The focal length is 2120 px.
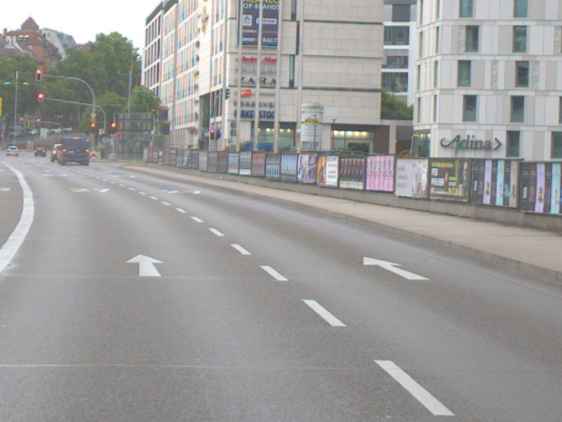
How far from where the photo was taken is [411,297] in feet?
75.3

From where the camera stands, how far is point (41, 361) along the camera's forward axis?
15512mm

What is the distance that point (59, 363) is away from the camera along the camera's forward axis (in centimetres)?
1546

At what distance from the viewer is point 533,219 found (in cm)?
3891

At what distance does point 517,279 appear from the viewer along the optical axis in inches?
1067
